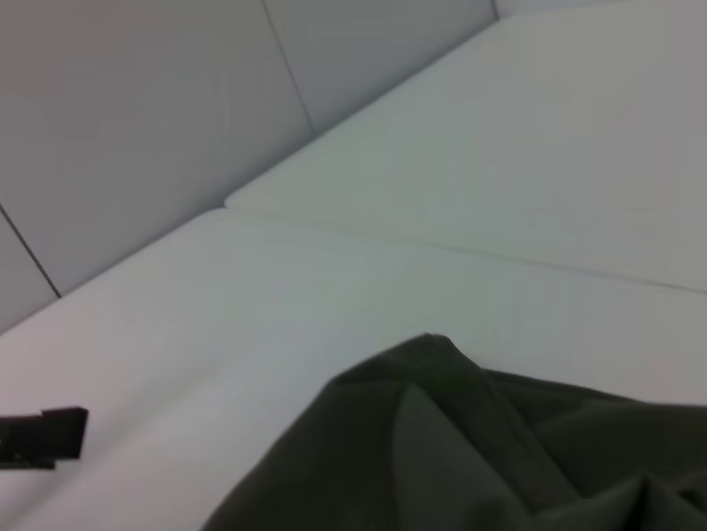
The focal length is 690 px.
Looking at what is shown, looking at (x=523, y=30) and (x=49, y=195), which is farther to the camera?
(x=523, y=30)

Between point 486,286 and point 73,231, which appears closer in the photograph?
point 486,286

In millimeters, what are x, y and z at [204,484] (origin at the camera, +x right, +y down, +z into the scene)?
(-89, 130, 414)

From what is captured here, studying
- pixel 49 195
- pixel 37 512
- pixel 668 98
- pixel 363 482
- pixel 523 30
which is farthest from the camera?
pixel 523 30

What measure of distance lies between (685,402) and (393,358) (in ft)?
0.559

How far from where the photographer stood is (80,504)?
44.3 centimetres

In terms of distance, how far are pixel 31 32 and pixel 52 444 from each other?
1.583 ft

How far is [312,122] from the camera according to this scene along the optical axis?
37.42 inches

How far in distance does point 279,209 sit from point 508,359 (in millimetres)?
415

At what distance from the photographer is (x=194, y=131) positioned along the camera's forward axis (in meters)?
0.845

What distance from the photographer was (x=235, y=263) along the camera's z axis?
685 millimetres

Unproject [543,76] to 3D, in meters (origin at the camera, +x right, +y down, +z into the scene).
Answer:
(0.227, -0.225, 0.824)

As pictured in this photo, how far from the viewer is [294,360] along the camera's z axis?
49.5 centimetres

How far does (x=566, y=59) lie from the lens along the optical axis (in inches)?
33.39

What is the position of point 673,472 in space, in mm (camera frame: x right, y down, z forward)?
(139, 90, 302)

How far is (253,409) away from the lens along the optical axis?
461mm

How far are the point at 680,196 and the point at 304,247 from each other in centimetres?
32.5

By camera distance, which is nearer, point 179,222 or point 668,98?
point 668,98

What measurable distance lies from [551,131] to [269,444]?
0.431 meters

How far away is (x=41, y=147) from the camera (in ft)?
2.434

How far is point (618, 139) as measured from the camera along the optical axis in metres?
0.611

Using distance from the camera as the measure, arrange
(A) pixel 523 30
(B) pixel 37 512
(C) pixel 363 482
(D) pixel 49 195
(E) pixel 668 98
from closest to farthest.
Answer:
(C) pixel 363 482
(B) pixel 37 512
(E) pixel 668 98
(D) pixel 49 195
(A) pixel 523 30

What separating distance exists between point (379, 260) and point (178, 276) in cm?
23.9
